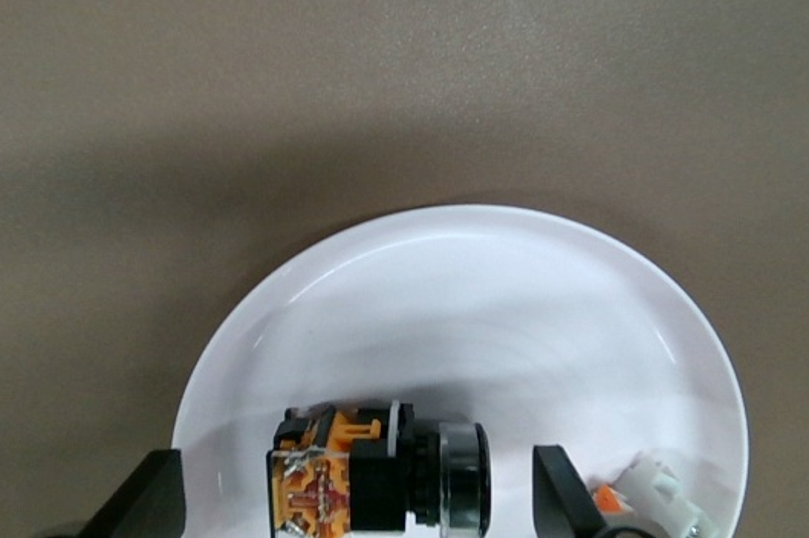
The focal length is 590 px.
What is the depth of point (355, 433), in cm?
18.7
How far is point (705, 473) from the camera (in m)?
0.199
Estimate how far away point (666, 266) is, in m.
0.197
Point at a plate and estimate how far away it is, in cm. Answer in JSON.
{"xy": [513, 320], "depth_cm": 19.4}
